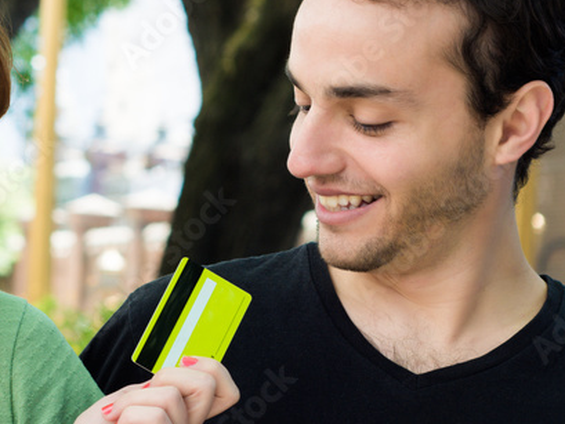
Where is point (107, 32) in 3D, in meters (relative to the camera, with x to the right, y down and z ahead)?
(-6.01, -6.14, 41.75)

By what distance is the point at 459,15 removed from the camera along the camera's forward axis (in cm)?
212

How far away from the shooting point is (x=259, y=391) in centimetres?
208

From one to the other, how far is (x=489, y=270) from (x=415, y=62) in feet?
1.34

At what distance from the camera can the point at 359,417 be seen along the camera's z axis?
2045mm

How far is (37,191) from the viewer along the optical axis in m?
7.72

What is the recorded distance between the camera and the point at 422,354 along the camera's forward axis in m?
2.10

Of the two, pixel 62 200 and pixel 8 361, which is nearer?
pixel 8 361

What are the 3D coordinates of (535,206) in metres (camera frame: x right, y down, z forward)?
(0.77, -0.02, 3.71)

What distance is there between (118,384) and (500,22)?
0.92m

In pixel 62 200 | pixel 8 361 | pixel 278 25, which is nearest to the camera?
pixel 8 361

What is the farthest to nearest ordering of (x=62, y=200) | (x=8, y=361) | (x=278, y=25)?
1. (x=62, y=200)
2. (x=278, y=25)
3. (x=8, y=361)

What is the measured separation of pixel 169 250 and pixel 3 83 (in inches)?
139

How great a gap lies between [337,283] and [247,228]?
3.34m

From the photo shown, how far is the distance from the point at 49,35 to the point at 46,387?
6.28 metres

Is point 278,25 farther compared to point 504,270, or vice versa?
point 278,25

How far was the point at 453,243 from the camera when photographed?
213 cm

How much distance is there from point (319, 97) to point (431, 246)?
32 cm

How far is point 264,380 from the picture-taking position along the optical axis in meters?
2.09

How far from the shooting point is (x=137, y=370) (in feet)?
6.88

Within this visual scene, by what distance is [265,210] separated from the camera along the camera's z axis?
5.53 meters

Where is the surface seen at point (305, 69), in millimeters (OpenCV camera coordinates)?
(40, -242, 2077)

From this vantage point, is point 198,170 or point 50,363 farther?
point 198,170
